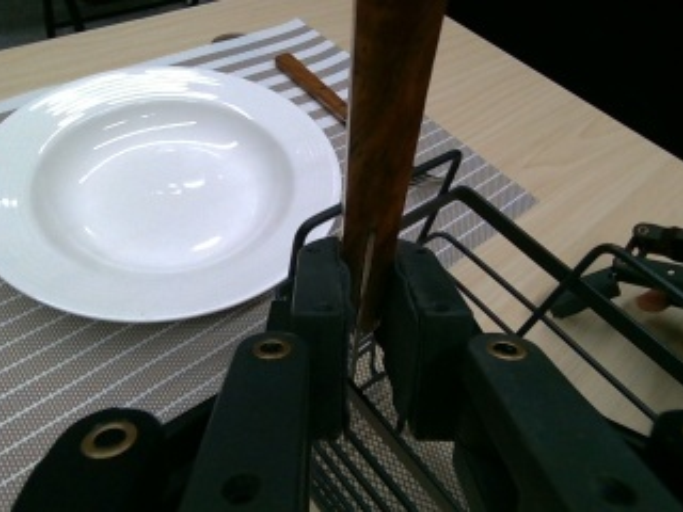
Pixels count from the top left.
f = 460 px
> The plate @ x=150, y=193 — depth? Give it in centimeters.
The depth is 29.2 cm.
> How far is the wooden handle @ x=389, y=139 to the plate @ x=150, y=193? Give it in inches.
Roughly 10.1 in.
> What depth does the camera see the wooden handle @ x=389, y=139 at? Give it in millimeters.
Close to 73 mm.
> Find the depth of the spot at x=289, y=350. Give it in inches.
Its depth is about 2.8 in.
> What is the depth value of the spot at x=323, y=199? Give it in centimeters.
Looks like 27.6 cm.
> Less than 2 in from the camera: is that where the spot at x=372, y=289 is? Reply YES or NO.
NO
